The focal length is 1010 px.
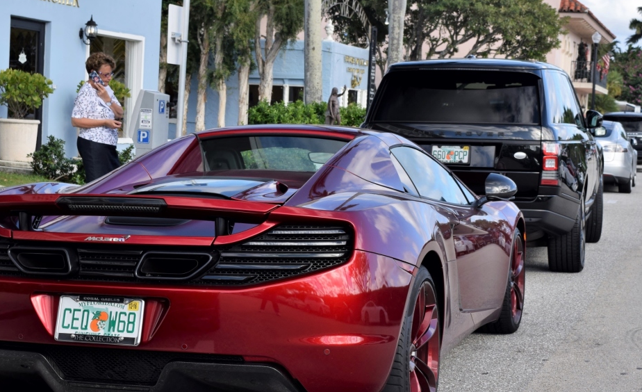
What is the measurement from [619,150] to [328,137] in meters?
16.4

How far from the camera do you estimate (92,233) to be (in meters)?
3.87

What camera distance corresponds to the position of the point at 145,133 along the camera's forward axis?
1304 cm

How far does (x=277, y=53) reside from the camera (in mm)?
38445

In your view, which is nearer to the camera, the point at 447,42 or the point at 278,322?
the point at 278,322

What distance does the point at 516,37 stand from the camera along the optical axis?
145 feet

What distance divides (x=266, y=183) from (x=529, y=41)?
41.0m

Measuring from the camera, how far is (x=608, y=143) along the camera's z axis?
2042cm

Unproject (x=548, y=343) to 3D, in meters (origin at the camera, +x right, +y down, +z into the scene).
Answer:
(1.46, 0.95, 6.45)

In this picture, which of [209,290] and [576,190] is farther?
[576,190]

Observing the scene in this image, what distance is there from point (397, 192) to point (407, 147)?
0.78 meters

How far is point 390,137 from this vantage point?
17.2 ft

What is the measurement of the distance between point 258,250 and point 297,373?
47 cm

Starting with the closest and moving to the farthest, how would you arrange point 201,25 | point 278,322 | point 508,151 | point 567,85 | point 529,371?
point 278,322 < point 529,371 < point 508,151 < point 567,85 < point 201,25

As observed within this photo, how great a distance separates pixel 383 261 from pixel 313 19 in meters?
16.1

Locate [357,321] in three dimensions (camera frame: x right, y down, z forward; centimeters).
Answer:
(13, 46, 368)

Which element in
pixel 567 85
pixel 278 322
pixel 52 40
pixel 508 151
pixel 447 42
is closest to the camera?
pixel 278 322

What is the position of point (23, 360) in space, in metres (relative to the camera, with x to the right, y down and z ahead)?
(-1.12, 0.62, 3.82)

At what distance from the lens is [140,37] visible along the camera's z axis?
20.8 meters

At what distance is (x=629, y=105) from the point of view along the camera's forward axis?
66.3 metres

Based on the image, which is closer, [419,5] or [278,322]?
[278,322]

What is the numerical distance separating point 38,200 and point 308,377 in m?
1.26

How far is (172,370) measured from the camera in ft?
12.1
